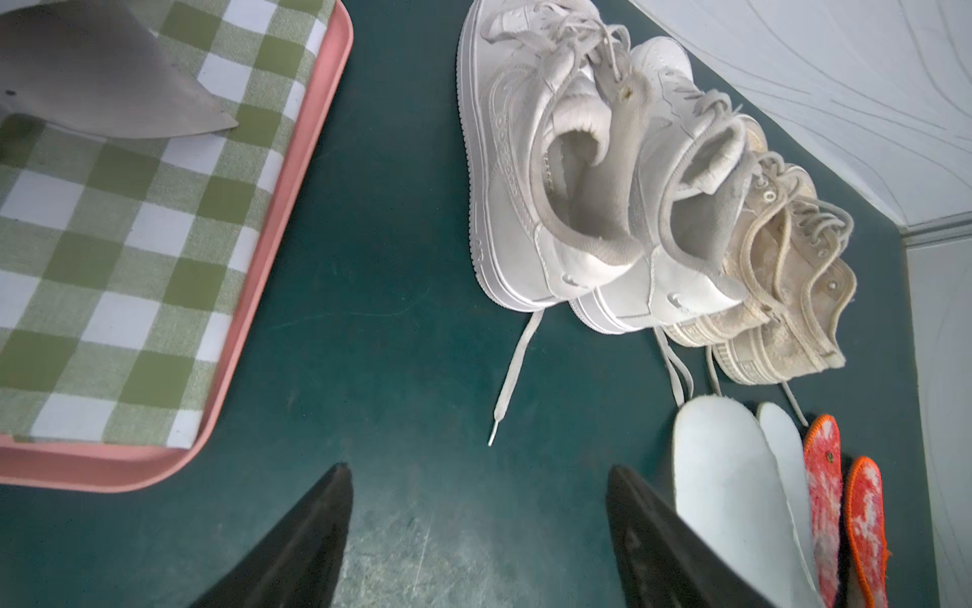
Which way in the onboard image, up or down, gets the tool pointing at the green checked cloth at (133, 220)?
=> up
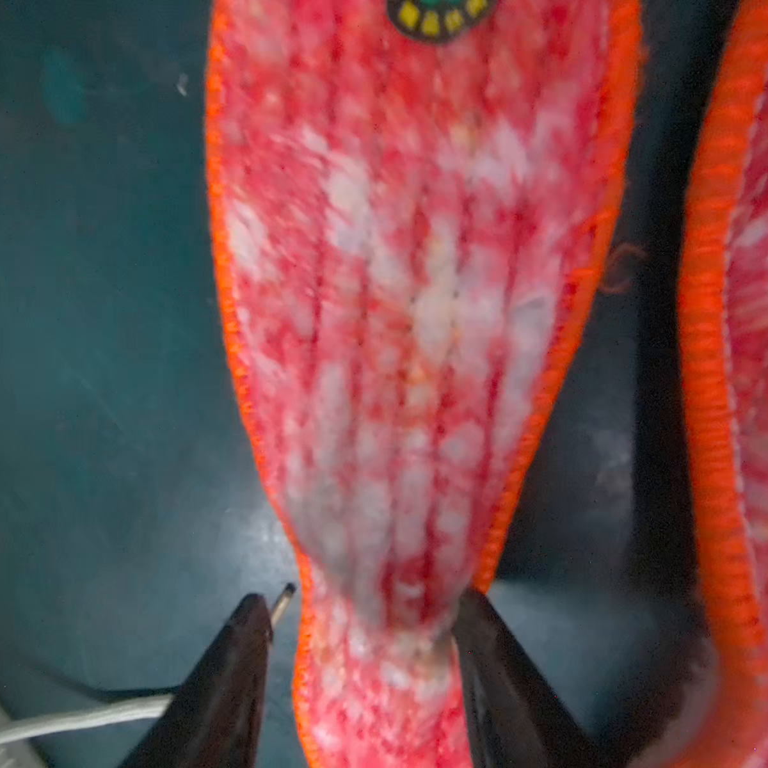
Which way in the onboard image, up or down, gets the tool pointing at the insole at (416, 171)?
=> up
